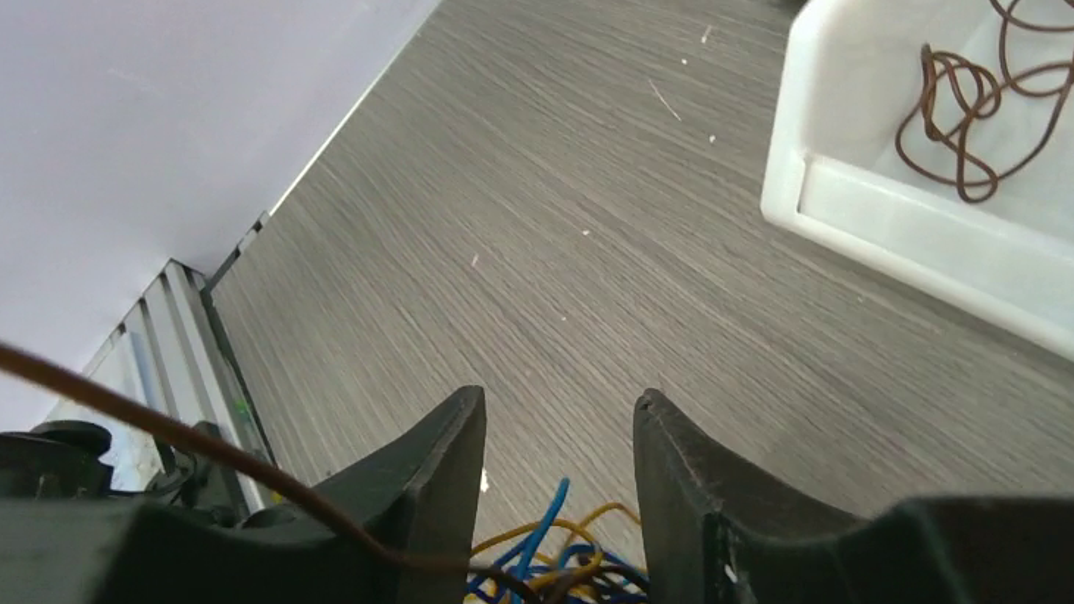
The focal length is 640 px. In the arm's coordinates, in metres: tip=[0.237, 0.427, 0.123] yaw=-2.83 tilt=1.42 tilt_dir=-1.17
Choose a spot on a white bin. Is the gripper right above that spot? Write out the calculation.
White bin: pixel (1062, 259)
Where the gripper would land: (711, 502)
Offset right in the picture ≈ 0.116 m
Offset up in the picture ≈ 0.036 m
Picture right, in the arm's axes = (cos(yaw), sin(yaw)) = (cos(-2.83), sin(-2.83)) = (-0.952, -0.307)
Picture up, in the arm's axes = (-sin(yaw), cos(yaw)) = (0.307, -0.952)
Move = offset right * picture right + offset up * picture up = 0.116 * (-0.952, -0.307) + 0.036 * (0.307, -0.952) = (-0.099, -0.070) m
New position = tip + move = (0.237, 0.427) + (-0.099, -0.070) = (0.138, 0.357) m
Length of the move = sqrt((-0.099)^2 + (-0.070)^2) = 0.121 m
Lined up (within 0.02 m)? 0.121 >= 0.02, so no
